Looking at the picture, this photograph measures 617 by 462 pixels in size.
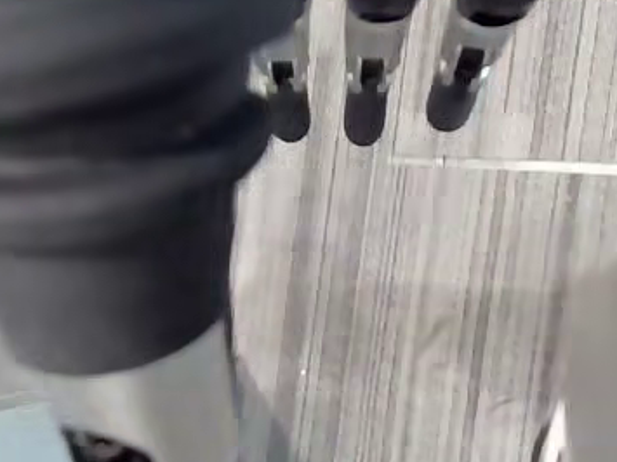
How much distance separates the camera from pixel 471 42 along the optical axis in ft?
0.445

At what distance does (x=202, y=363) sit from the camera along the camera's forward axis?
0.076 m

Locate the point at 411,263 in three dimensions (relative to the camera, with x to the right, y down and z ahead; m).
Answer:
(0.119, 0.037, 0.600)

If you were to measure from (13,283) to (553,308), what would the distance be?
558mm

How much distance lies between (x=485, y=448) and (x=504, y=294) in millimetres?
165

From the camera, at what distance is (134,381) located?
71 mm

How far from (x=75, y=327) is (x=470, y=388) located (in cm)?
56.1

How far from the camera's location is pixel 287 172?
67.7 cm

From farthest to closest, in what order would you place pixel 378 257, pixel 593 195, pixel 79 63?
1. pixel 378 257
2. pixel 593 195
3. pixel 79 63

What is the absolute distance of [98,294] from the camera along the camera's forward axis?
63 millimetres

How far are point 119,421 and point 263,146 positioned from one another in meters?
0.043

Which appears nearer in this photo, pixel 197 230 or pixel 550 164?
pixel 197 230

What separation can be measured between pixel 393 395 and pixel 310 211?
0.241 m

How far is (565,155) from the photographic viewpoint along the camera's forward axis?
0.536 metres

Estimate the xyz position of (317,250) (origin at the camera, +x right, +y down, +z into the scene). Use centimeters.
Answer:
(1.2, 2.5, 65.1)

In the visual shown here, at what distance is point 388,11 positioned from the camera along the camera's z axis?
104 mm

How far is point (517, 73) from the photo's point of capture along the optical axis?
56.2 cm

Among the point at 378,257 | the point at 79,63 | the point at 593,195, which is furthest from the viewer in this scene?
the point at 378,257

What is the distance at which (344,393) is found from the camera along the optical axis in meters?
0.624

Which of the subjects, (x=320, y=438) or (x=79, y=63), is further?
(x=320, y=438)

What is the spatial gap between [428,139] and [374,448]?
36.3cm

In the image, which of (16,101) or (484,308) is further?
(484,308)

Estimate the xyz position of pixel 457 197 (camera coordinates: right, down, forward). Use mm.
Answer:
(169, -38, 581)
